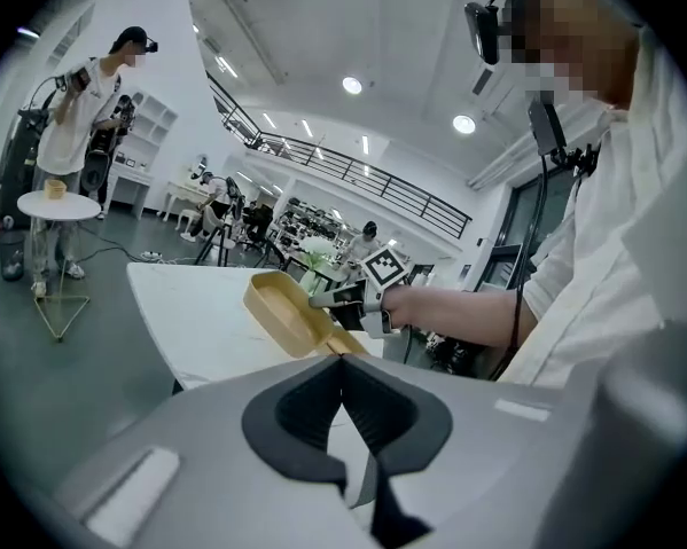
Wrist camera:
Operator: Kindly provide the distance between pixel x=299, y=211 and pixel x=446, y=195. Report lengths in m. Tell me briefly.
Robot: Around 4.21m.
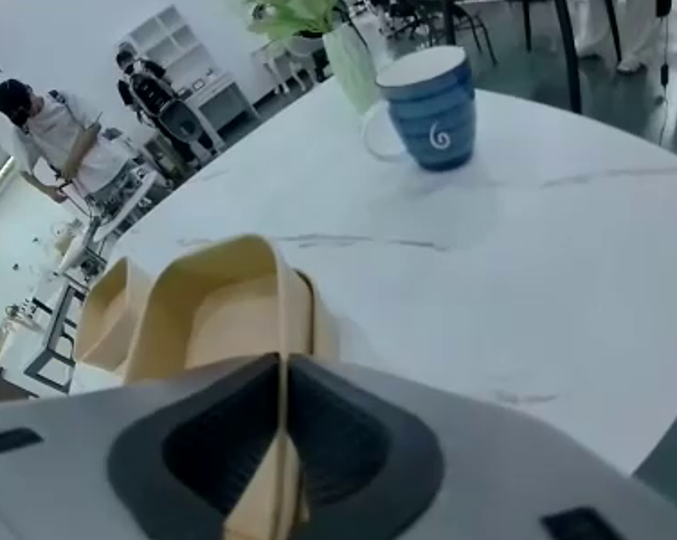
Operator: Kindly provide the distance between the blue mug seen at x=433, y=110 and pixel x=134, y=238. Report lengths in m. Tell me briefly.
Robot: Around 0.61m.
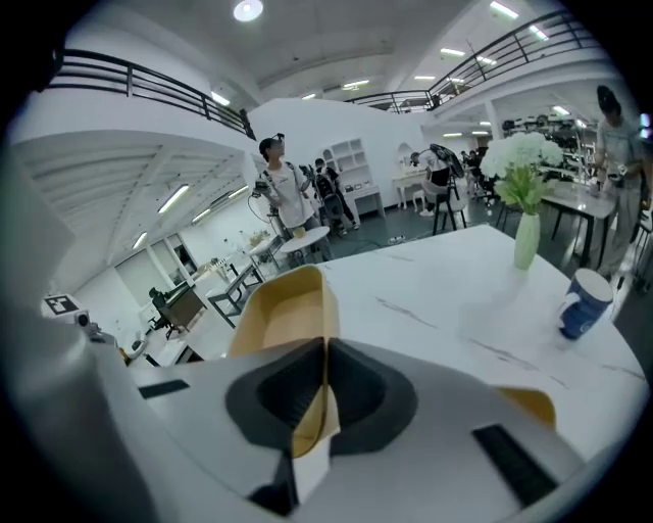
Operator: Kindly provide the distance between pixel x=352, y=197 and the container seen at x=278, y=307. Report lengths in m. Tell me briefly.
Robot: Around 3.49m.
